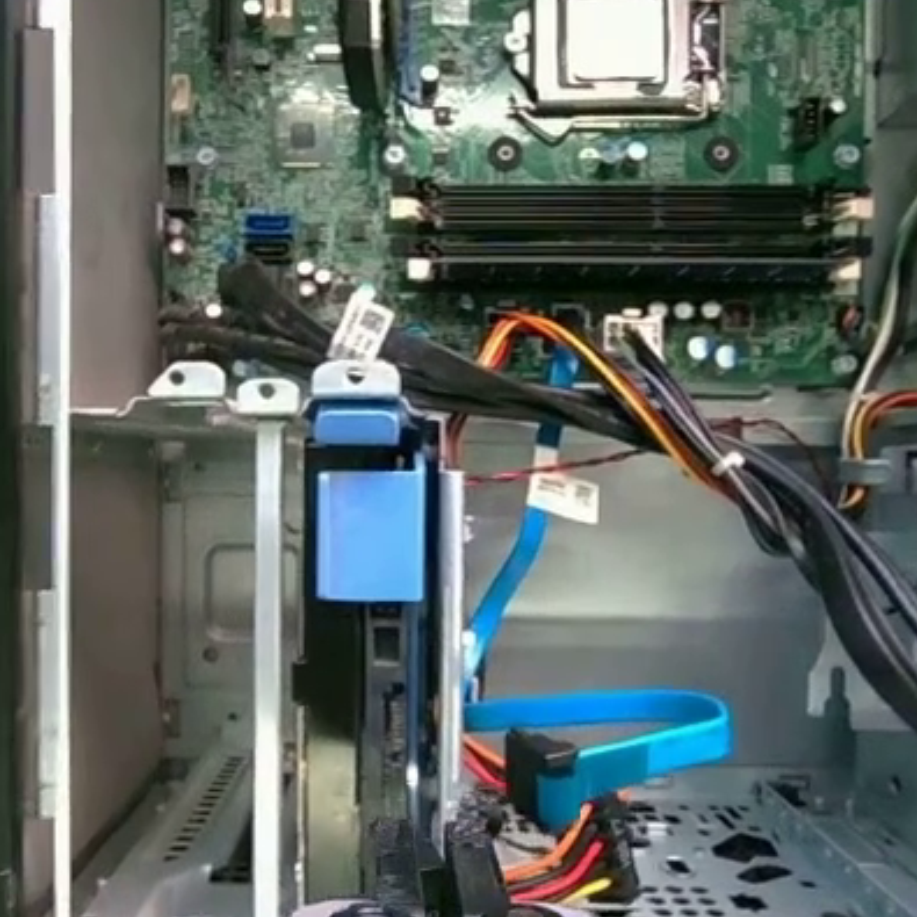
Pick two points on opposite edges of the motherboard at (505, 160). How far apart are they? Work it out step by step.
Physical size: about 24.1 cm
Opposite edges: (168, 160), (864, 160)
Size in pixels = 864 - 168 = 696 px
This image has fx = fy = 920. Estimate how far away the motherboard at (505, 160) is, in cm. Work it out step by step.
Distance from the camera = focal length * physical size / size in pixels = 920 * 24.1 / 696 = 31.9 cm
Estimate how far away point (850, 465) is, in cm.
29.5
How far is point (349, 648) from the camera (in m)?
0.190
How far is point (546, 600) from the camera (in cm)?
34.1
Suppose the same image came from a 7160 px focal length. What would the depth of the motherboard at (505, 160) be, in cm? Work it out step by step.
Distance from the camera = focal length * physical size / size in pixels = 7160 * 24.1 / 696 = 247.9 cm
